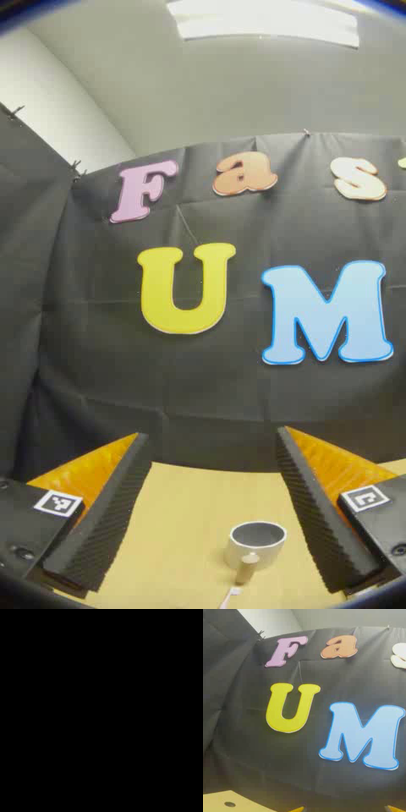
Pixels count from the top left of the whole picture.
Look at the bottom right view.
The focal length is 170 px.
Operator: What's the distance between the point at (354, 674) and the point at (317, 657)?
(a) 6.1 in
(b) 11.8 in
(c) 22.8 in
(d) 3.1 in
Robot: b
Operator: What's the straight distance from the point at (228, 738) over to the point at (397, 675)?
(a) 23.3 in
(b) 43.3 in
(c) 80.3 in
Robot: b
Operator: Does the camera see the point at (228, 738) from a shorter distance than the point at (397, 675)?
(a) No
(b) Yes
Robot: a
